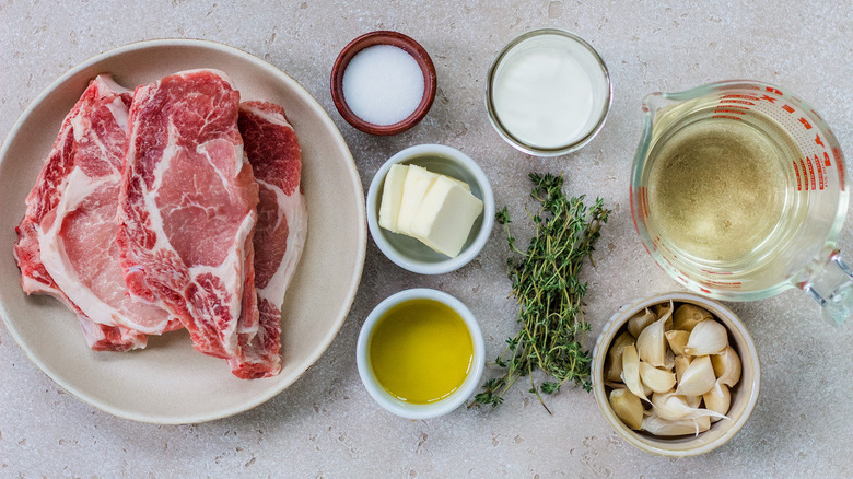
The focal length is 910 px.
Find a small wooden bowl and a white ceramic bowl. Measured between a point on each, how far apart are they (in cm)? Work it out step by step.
Small wooden bowl: pixel (396, 43), depth ≈ 55.9 cm
White ceramic bowl: pixel (738, 393), depth ≈ 55.6 cm
Difference across the image ≈ 29.8 cm
Depth difference = 55.9 - 55.6 = 0.3 cm
Straight-line distance = √(difference across the image² + depth difference²) = √(29.8² + 0.3²) = 29.8 cm
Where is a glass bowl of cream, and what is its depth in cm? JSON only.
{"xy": [548, 92], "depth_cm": 55.4}
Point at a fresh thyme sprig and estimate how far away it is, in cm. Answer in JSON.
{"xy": [549, 293], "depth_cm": 56.1}
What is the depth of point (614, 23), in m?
0.589
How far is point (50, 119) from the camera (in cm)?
56.4
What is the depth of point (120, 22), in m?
0.596
